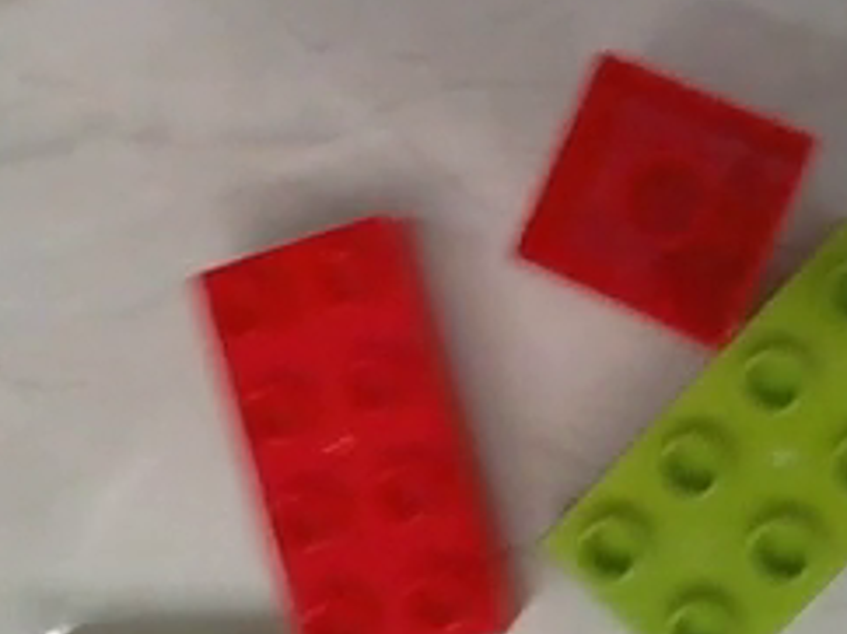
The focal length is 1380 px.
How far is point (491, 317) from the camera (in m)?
0.215
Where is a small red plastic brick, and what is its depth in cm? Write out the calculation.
Pixel: (670, 187)
Opposite edges: (561, 152), (772, 245)
Size in pixels = √((772 - 561)² + (245 - 152)²) = 231 px
Physical size ≈ 3.1 cm
Distance from the camera = focal length × physical size / size in pixels = 1380 × 3.1 / 231 = 18.5 cm
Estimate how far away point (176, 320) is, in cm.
22.9
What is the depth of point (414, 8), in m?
0.219
